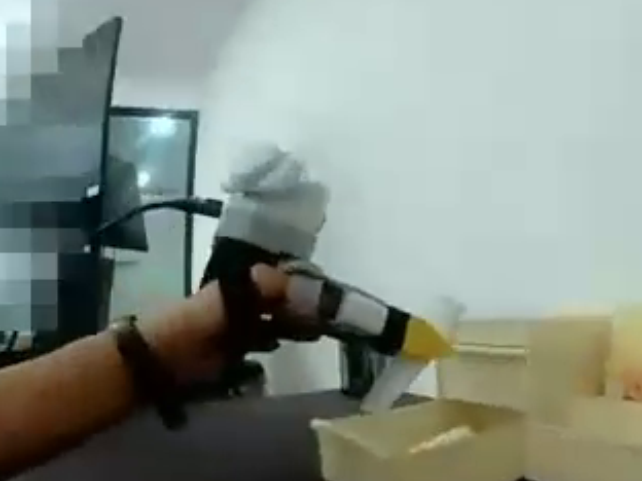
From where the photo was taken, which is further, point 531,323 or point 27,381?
point 531,323

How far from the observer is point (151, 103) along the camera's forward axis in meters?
2.624

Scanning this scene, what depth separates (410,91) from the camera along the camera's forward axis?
84.9 centimetres

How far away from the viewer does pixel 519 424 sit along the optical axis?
31.5cm

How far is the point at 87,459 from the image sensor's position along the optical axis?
0.397m

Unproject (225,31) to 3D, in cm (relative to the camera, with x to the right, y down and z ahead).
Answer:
(-54.0, -119.4, 221.9)

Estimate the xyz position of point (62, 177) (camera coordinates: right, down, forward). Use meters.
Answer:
(-0.470, -0.138, 0.699)

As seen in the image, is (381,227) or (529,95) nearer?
(529,95)

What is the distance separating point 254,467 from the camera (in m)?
0.392

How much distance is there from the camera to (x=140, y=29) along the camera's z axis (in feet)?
6.759

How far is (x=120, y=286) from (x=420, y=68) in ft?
7.386

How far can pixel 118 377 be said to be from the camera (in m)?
0.229

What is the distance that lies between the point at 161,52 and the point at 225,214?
248.2 cm

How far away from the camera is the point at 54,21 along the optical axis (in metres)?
1.783

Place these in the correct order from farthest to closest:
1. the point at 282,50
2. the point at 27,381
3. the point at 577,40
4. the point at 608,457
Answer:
the point at 282,50 → the point at 577,40 → the point at 608,457 → the point at 27,381

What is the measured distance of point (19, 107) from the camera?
810 mm

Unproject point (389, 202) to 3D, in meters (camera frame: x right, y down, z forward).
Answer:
(0.139, -0.080, 0.887)

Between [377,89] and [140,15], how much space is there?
5.554 ft

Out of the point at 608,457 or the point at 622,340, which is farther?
the point at 622,340

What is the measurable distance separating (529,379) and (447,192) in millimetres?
460

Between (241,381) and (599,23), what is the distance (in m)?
1.432

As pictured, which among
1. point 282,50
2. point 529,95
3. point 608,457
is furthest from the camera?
point 282,50

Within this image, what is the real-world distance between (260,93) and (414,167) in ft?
3.491
